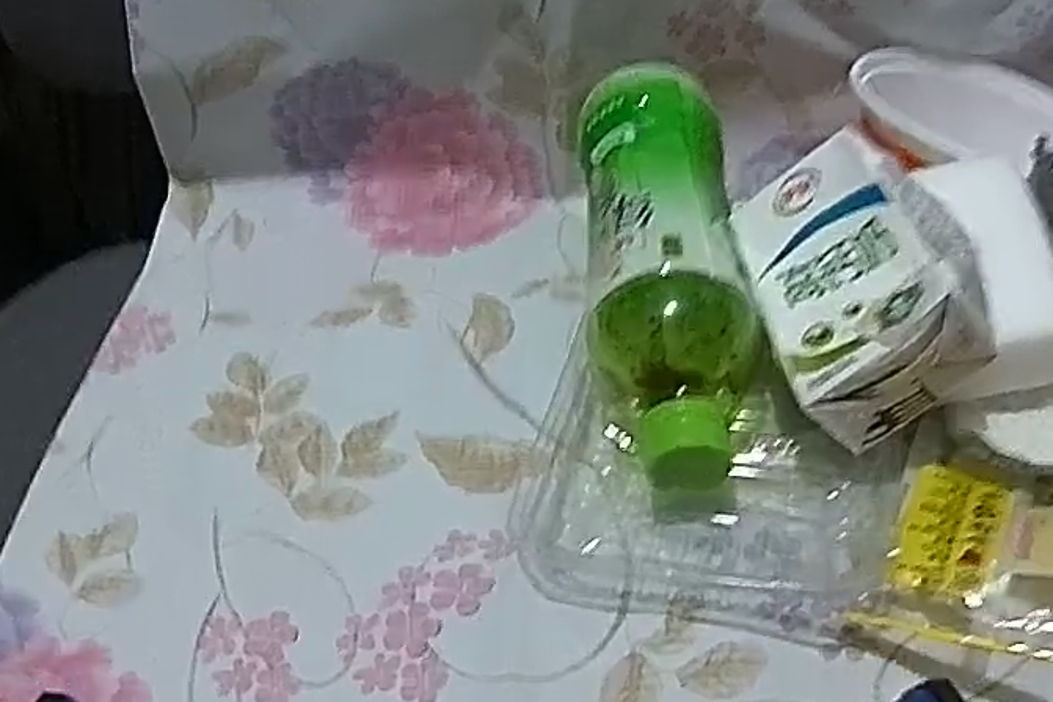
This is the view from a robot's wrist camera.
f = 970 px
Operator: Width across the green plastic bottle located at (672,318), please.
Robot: Approximately 2.1 inches
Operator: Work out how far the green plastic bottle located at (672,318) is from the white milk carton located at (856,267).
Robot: Approximately 2.8 inches
